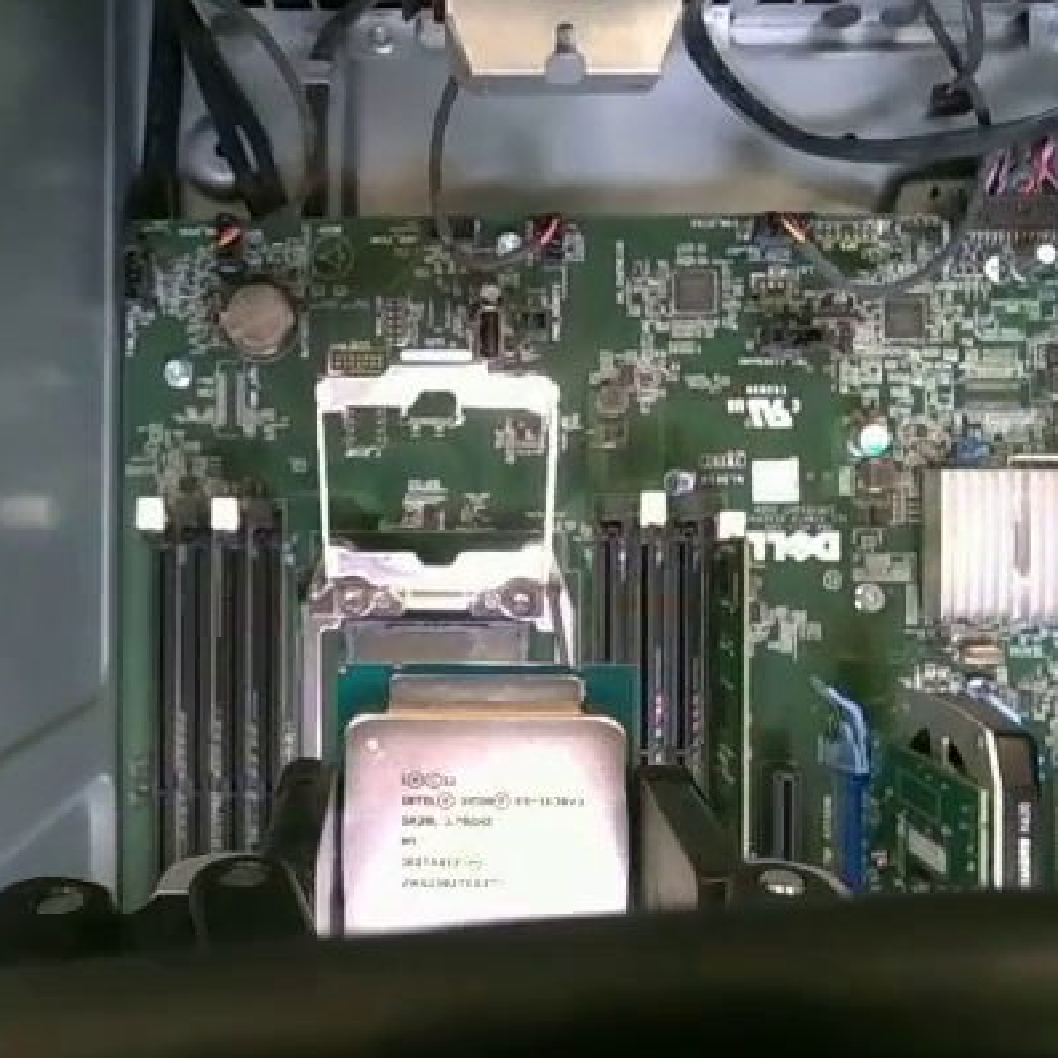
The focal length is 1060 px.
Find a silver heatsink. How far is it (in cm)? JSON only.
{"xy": [1016, 534], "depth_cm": 28.1}
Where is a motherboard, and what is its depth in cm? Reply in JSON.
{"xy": [872, 531], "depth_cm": 29.3}
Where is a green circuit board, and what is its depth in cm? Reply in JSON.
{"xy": [736, 393], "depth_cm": 29.4}
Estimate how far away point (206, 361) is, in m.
0.300
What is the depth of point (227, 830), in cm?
29.4
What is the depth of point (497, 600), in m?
0.292
